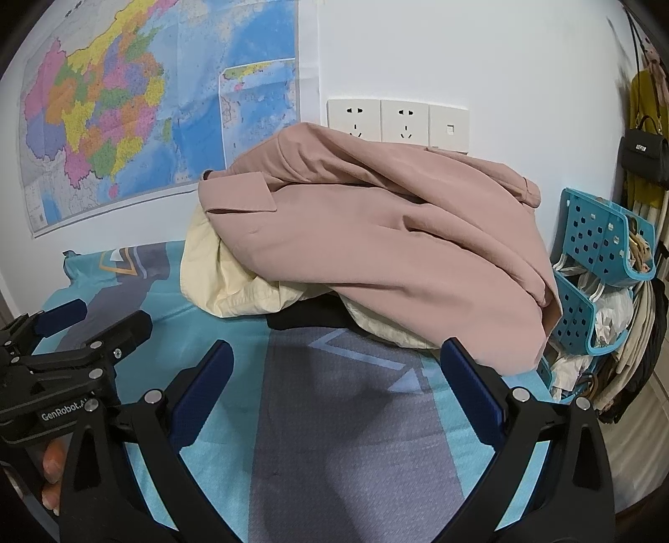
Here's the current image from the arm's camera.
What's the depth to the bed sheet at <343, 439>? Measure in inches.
approximately 7.1in
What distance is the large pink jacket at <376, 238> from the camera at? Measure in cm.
approximately 20.3cm
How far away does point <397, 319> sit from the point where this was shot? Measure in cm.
approximately 18.5cm
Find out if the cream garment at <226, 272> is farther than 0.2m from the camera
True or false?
true
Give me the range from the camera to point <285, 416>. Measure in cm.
approximately 19.7cm
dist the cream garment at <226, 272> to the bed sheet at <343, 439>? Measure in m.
approximately 0.219m
